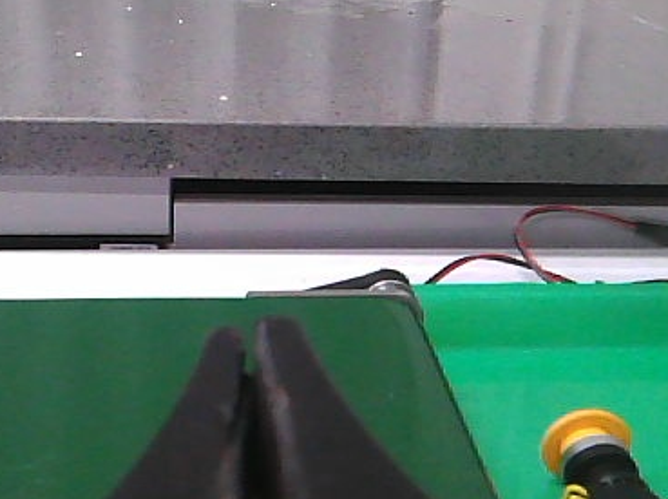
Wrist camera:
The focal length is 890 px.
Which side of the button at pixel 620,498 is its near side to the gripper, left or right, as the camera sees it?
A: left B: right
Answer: A
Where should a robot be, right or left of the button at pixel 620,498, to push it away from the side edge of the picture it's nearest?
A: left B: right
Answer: B
